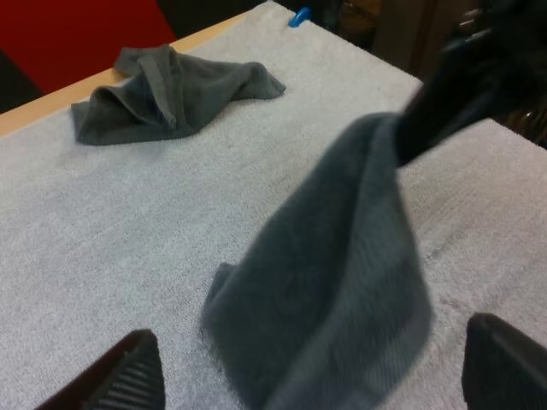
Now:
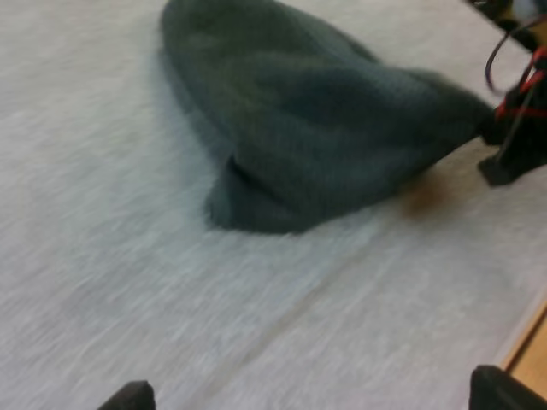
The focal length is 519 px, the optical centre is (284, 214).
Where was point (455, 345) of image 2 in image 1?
out of view
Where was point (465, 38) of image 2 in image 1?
[518, 198]
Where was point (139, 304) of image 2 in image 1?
out of view
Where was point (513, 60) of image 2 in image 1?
out of view
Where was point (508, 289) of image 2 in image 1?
out of view
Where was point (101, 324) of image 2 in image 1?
out of view
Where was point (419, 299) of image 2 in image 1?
out of view
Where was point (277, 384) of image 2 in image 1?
out of view
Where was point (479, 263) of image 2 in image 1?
out of view
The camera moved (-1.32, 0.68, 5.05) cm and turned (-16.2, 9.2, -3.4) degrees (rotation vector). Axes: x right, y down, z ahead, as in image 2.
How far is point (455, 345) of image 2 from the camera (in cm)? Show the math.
Match in image 1: out of view, so can't triangulate
Depth by eye ≈ 36.3 cm
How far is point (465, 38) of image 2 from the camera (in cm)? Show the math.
Match in image 1: (518, 198)
Lens distortion: small
Without the rotation = (518, 198) rotated by (16.2, -9.2, 3.4) degrees = (436, 63)
Shift in x = 436 - 465 = -29 px
Pixels from centre = 436 - 284 = 152 px
Depth = (focal length × move right - pixels from centre × move ahead) / shift = (519 × (-1.32) - 152 × 5.05) / (-29) = (-685.08 - 767.6) / (-29) = -1452.68 / (-29) = 50.1 cm
